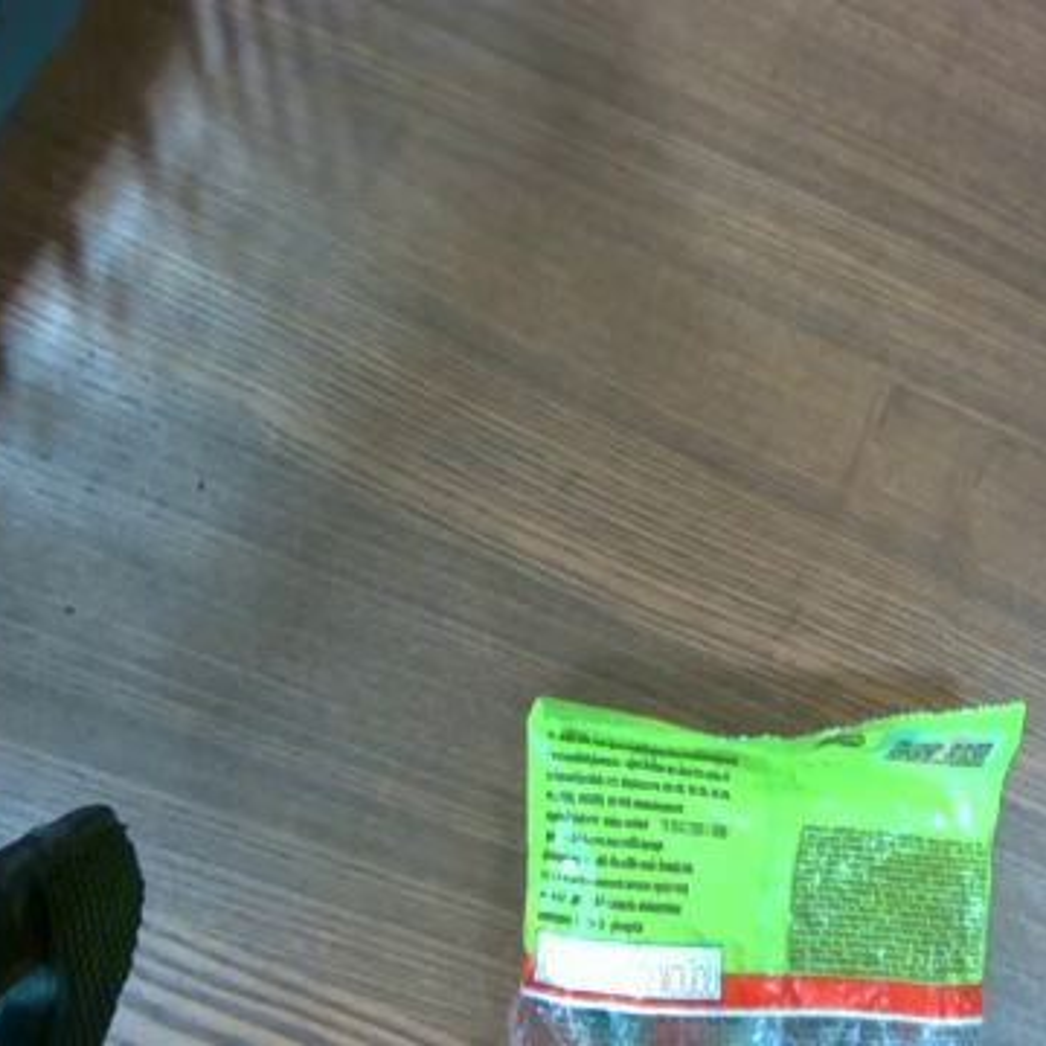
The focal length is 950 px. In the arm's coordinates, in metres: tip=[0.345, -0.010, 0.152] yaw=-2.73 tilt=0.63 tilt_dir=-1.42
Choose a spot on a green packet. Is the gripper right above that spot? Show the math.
Green packet: pixel (762, 867)
Spot straight below the gripper: (501, 737)
Gap right in the picture ≈ 0.066 m
Gap up in the picture ≈ -0.031 m
Picture right, in the arm's axes = (cos(yaw), sin(yaw)) = (cos(-2.73), sin(-2.73)) = (-0.916, -0.400)
Picture up, in the arm's axes = (-sin(yaw), cos(yaw)) = (0.400, -0.916)
Move = gap right * picture right + gap up * picture up = 0.066 * (-0.916, -0.400) + (-0.031) * (0.400, -0.916) = (-0.073, 0.002) m
New position = tip + move = (0.345, -0.010) + (-0.073, 0.002) = (0.272, -0.008) m
Length of the move = sqrt((-0.073)^2 + 0.002^2) = 0.073 m
Lined up (within 0.02 m)? 0.073 >= 0.02, so no
